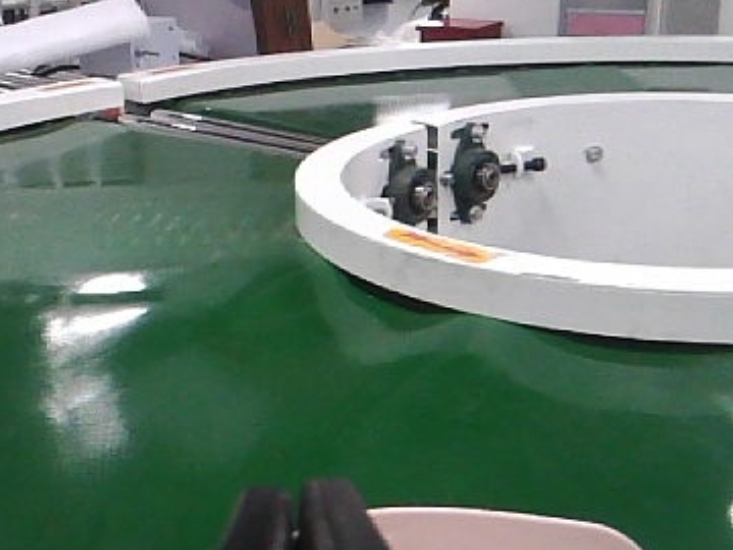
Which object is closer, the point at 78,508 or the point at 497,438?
the point at 78,508

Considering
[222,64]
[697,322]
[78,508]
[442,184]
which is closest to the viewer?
[78,508]

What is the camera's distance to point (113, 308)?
0.66 meters

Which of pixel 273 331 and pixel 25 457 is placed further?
pixel 273 331

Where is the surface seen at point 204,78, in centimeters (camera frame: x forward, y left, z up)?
(143.6, 23.3, 28.2)

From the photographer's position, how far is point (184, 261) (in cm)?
74.7

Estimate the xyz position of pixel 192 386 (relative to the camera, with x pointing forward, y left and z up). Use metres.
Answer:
(0.549, 0.097, -0.061)

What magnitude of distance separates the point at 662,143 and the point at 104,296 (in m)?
0.68

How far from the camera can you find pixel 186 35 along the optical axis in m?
2.09

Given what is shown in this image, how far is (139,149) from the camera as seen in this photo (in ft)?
3.66

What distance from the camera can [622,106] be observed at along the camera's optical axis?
112.0cm

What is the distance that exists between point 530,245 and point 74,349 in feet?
2.14

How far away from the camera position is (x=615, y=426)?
0.50 m

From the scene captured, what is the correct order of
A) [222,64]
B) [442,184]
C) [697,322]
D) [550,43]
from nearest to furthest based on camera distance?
[697,322] < [442,184] < [222,64] < [550,43]

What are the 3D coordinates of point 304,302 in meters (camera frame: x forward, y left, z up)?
(0.661, 0.041, -0.018)

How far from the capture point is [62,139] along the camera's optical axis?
118.4cm

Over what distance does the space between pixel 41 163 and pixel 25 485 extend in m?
0.67

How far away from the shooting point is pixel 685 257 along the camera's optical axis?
3.729 ft

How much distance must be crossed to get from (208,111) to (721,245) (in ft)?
2.17

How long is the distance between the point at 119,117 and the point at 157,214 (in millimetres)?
503

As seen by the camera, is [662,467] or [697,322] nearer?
[662,467]

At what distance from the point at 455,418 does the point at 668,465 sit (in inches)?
4.07

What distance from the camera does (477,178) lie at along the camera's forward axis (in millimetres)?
1053
